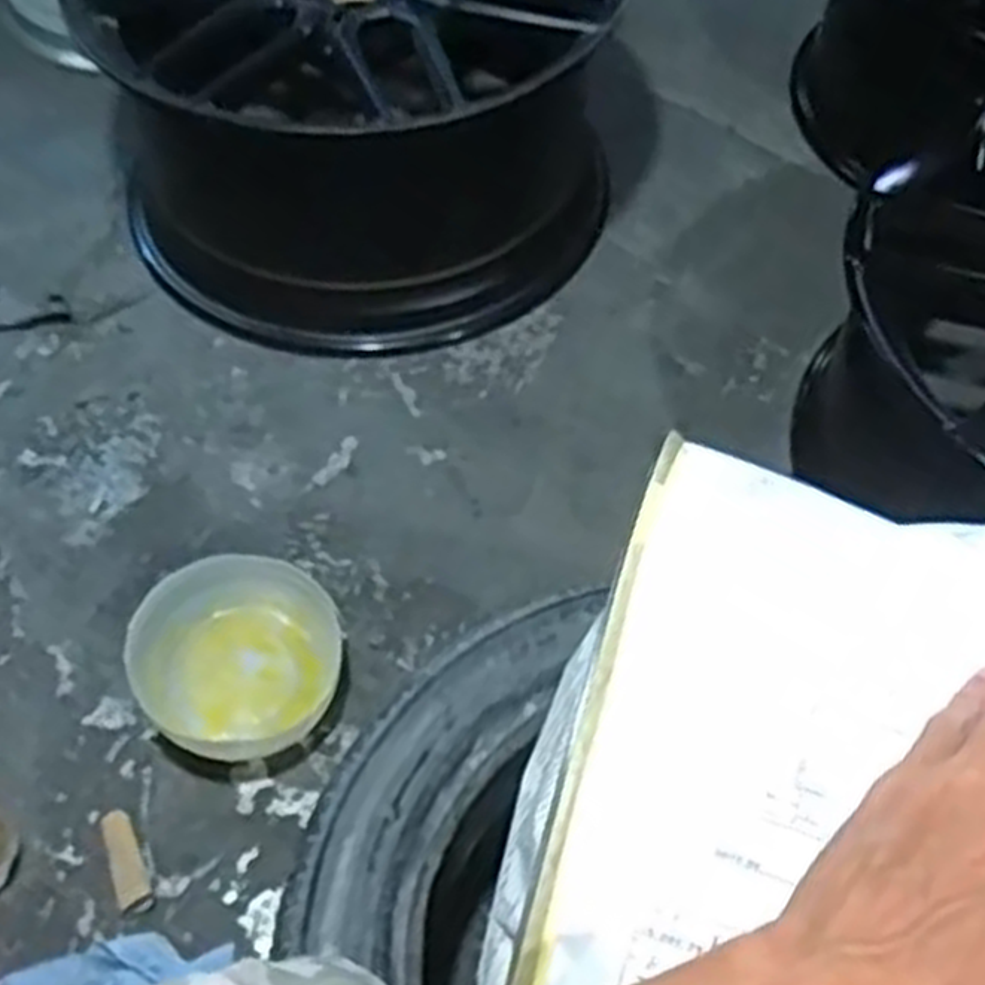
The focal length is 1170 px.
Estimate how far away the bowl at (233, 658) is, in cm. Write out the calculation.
Endpoints: (122, 656), (344, 656)
Physical size ≈ 17.1 cm
Size in the image = 344 − 122 = 222 px
Distance from the camera = focal length × physical size ÷ size in the image = 1170 × 17.1 ÷ 222 = 90.1 cm
